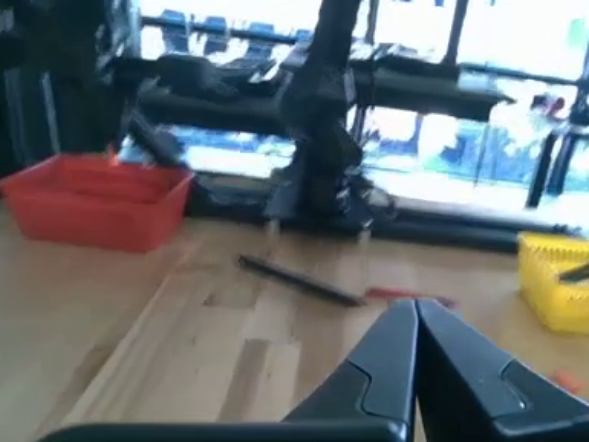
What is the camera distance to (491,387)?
6.2 cm

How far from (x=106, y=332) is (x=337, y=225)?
274 mm

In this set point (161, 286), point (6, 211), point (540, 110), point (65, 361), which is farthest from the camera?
point (540, 110)

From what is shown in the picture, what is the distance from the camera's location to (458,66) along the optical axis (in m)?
1.028

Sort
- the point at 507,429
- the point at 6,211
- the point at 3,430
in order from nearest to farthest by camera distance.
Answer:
the point at 507,429
the point at 3,430
the point at 6,211

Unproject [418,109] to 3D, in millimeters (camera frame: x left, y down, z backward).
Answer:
(-245, -220, -959)

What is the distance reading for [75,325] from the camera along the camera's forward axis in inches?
15.69

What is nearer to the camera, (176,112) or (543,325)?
(543,325)

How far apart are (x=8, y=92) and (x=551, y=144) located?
2.333 meters

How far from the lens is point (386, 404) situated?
60 mm

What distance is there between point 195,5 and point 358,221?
124.40 inches

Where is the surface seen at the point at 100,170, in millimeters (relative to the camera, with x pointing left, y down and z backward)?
(212, -56, -590)

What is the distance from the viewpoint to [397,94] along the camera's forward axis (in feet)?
3.117

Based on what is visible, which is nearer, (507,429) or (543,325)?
(507,429)

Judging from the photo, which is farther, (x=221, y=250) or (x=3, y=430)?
(x=221, y=250)

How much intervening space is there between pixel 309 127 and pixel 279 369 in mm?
299

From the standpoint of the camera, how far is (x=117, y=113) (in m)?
0.518

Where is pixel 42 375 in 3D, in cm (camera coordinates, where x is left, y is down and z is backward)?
(16.2, 10.1, -34.6)

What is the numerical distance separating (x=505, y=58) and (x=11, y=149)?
3363mm

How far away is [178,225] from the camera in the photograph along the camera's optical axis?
0.577 m

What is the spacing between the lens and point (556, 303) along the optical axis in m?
0.410

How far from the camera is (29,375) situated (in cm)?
34.6
